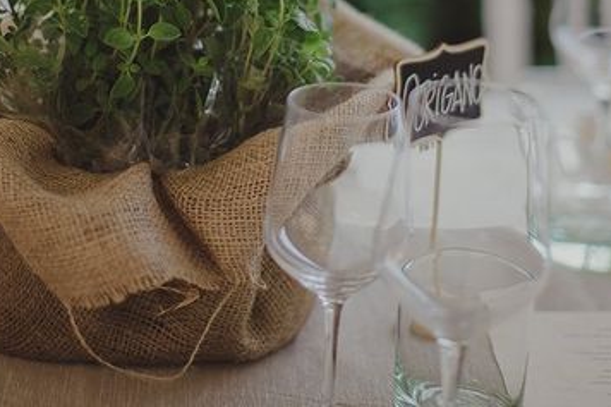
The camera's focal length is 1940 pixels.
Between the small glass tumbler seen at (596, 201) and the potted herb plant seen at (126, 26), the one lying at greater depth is the small glass tumbler.
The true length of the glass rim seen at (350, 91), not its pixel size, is 0.057 meters.
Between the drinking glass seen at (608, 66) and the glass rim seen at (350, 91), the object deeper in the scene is the drinking glass.
